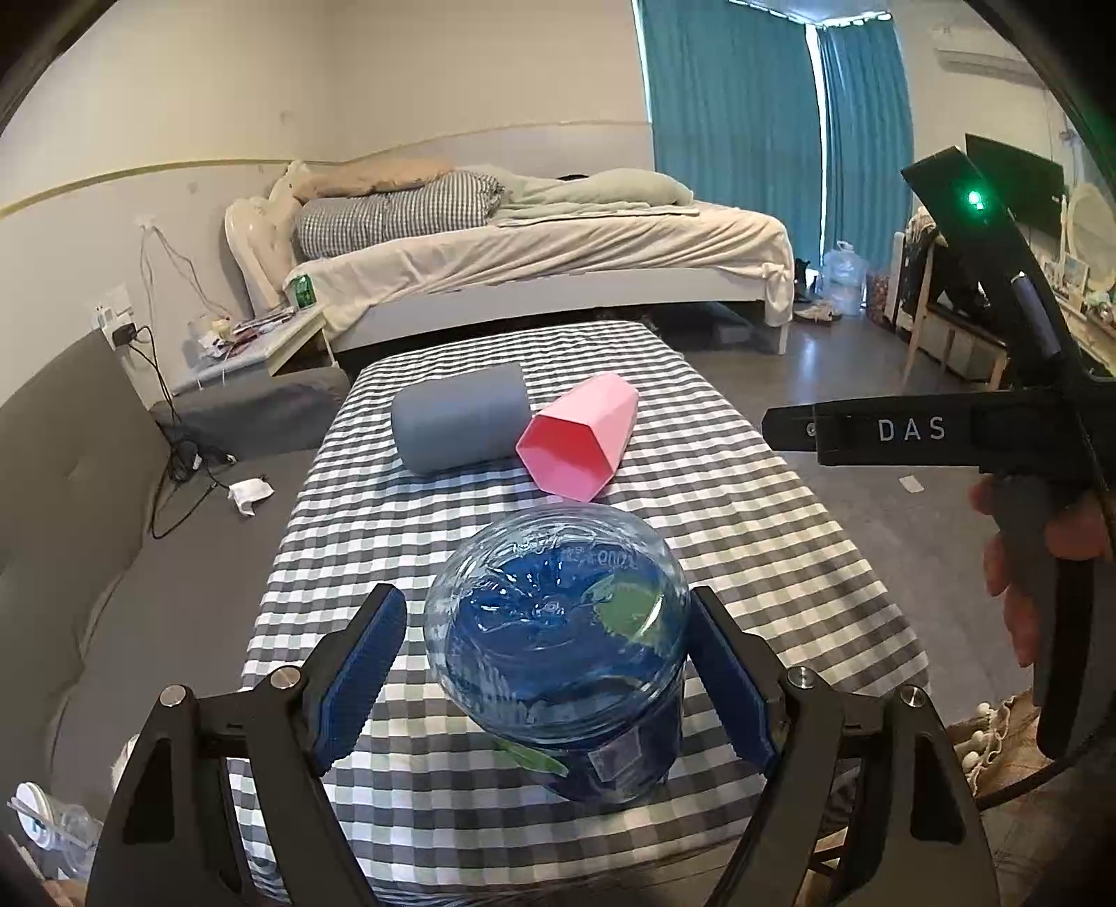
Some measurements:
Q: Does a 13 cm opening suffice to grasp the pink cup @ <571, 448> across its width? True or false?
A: true
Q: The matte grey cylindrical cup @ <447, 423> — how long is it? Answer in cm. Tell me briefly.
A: Estimated 10.1 cm.
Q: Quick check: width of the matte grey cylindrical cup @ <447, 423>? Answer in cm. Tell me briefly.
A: Around 6.5 cm, I'd say.
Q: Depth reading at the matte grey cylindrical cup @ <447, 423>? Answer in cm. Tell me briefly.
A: Roughly 29.9 cm from the viewpoint.
